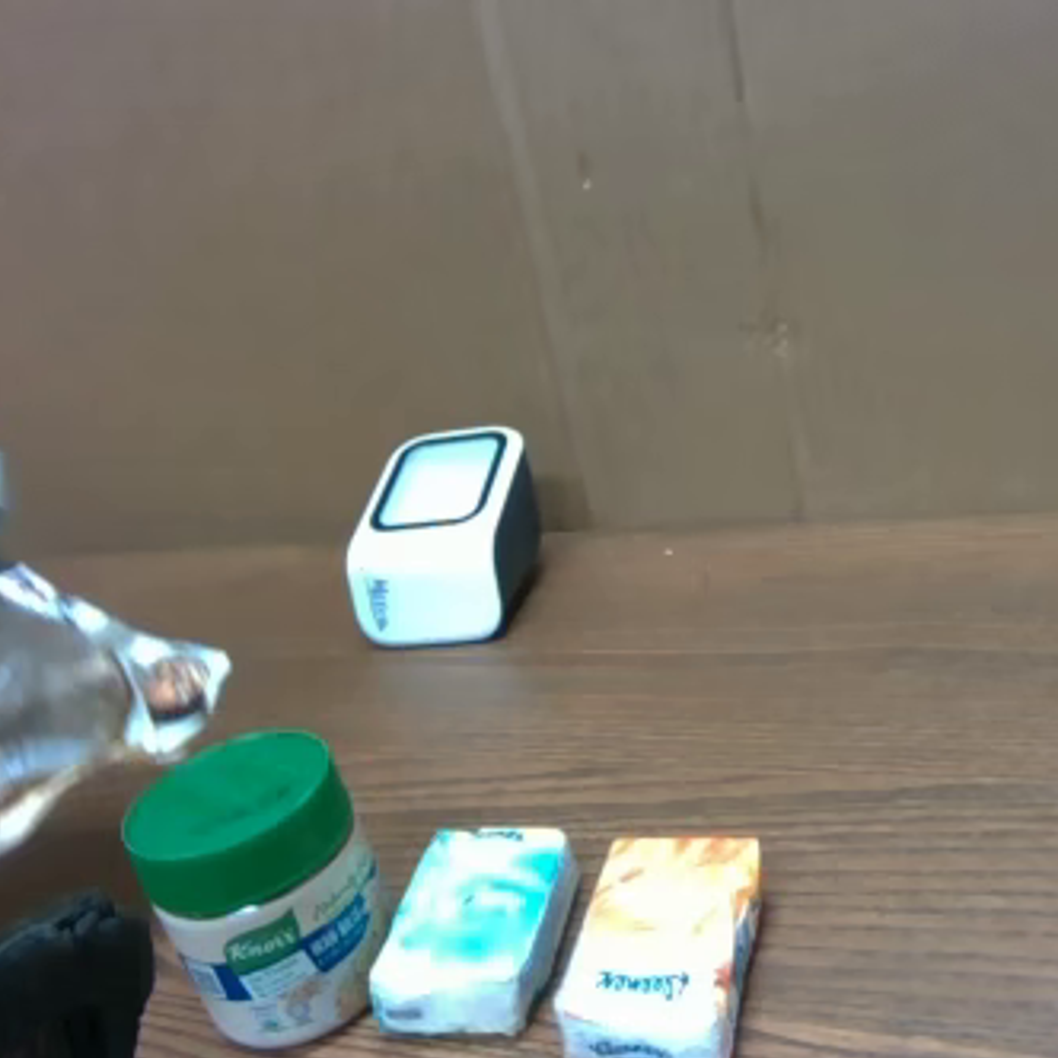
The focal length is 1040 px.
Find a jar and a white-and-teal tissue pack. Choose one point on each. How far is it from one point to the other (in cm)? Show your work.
Jar: at (250, 849), depth ≈ 30.6 cm
White-and-teal tissue pack: at (463, 970), depth ≈ 32.3 cm
Gap across the image ≈ 7.4 cm
Depth gap = 32.3 − 30.6 = 1.7 cm
Distance = √(gap across the image² + depth gap²) = √(7.4² + 1.7²) = 7.6 cm
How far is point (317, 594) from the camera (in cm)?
69.7
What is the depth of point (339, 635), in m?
0.630
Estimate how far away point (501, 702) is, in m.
0.521
